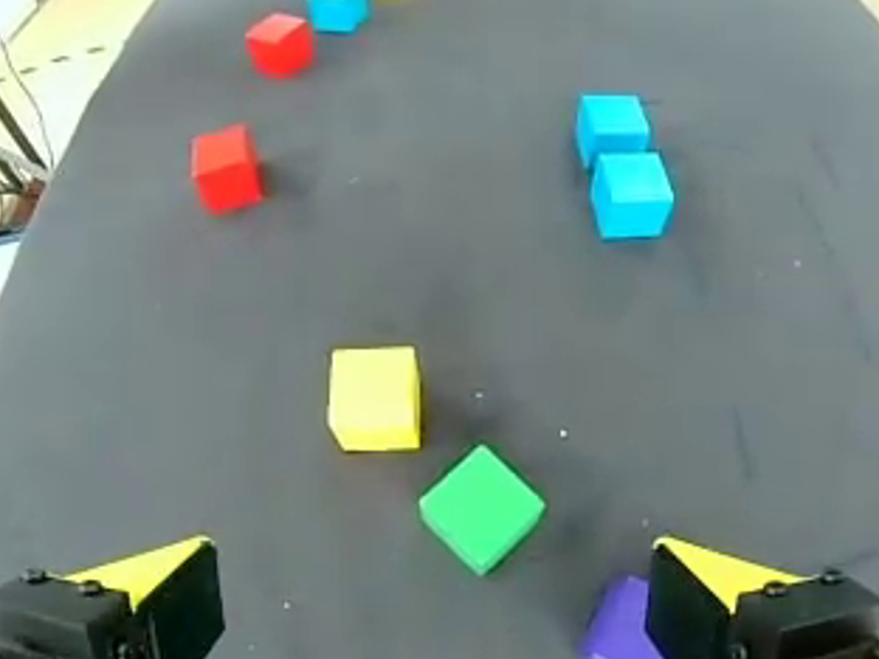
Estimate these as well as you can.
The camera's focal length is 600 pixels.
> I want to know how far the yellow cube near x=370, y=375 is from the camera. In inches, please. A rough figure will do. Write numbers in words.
Eight inches.
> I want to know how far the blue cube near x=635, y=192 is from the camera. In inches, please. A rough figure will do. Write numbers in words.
Ten inches.
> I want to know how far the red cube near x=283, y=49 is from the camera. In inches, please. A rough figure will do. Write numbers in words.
Thirteen inches.
